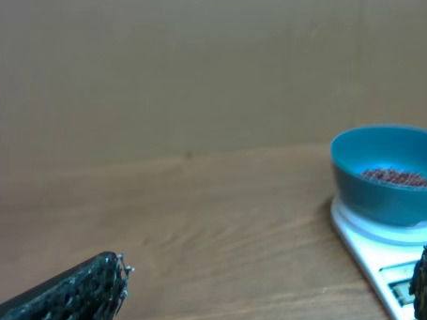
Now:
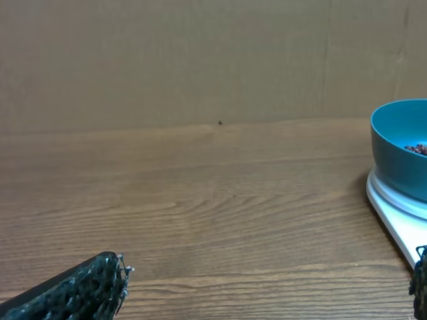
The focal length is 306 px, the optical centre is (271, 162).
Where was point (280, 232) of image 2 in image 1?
[249, 262]
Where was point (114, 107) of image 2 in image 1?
[77, 143]
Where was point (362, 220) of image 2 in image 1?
[329, 244]
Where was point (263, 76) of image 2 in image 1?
[229, 107]
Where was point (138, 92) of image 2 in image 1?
[103, 127]
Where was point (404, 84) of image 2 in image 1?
[362, 110]
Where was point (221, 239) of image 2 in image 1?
[191, 274]
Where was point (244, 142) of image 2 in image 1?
[212, 172]
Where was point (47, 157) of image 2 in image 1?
[4, 199]
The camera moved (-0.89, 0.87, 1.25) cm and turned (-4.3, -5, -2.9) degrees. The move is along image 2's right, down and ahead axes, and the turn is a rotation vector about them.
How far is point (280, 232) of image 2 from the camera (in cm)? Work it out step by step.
In image 1: (249, 262)
Lens distortion: small
Without the rotation = (249, 262) rotated by (4.3, 5, 2.9) degrees = (272, 236)
Disparity in x = 272 − 280 = -8 px, too small to triangulate
Estimated depth ≈ 34.0 cm
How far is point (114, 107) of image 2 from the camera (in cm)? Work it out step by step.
In image 1: (77, 143)
Lens distortion: small
Without the rotation = (77, 143) rotated by (4.3, 5, 2.9) degrees = (113, 113)
Disparity in y = 113 − 107 = 6 px, too small to triangulate
Estimated depth ≈ 58.3 cm
